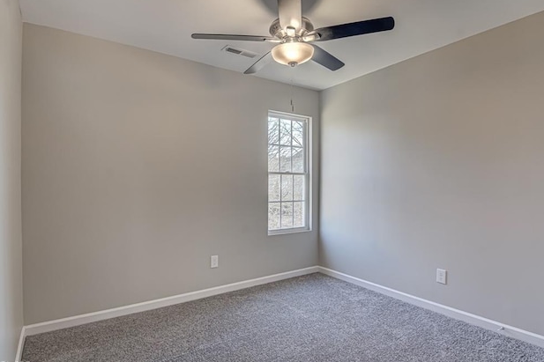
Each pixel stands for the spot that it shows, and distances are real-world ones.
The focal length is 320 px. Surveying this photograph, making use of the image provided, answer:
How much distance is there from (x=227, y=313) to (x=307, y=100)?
2.73 m

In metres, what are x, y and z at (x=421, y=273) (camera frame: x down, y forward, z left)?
(0.90, 3.06, -1.45)

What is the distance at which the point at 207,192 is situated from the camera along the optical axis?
3341mm

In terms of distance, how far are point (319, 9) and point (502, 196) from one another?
2021 mm

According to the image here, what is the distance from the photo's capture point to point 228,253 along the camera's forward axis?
3.49 m

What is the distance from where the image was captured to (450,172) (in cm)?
284

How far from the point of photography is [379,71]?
11.4 ft

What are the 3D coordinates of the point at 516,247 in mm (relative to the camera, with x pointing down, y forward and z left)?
(515, 2424, -1878)

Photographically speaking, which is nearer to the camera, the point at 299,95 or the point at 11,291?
the point at 11,291

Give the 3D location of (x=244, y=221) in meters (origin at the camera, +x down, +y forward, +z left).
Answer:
(0.46, 3.61, 0.31)

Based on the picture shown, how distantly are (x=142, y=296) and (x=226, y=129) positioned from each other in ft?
6.06

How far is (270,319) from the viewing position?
277cm

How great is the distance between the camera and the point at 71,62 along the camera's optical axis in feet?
8.72

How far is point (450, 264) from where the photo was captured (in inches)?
112

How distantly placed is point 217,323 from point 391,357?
138 cm

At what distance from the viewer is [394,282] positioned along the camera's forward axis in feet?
10.9

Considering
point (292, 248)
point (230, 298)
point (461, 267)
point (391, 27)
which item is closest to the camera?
point (391, 27)

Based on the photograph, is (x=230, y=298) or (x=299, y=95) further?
(x=299, y=95)

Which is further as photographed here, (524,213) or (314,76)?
(314,76)

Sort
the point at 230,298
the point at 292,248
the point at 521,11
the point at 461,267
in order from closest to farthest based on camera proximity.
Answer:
the point at 521,11 → the point at 461,267 → the point at 230,298 → the point at 292,248

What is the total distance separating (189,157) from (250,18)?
145cm

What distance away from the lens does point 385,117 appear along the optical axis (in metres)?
3.42

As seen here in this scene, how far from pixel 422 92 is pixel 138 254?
3.11m
